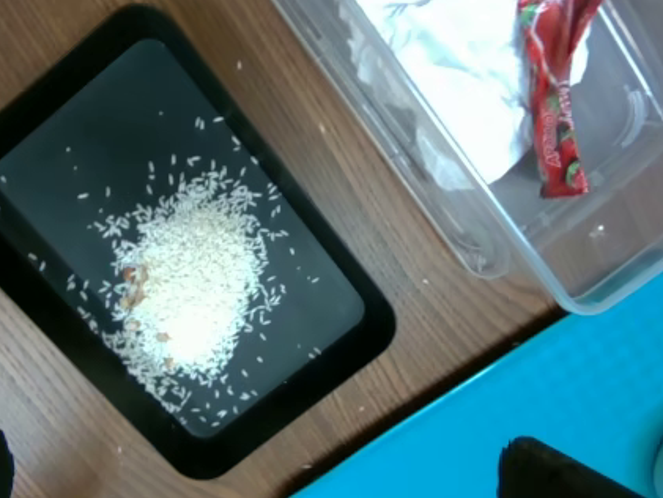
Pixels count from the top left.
Q: How wide must the gripper open to fit around the black tray? Roughly is fine.
A: It measures about 21 cm.
Q: Give me the depth of the black tray. Roughly is fine.
A: It's roughly 34 cm from the lens.
Q: Length of the black tray? Roughly is fine.
A: That's around 30 cm.
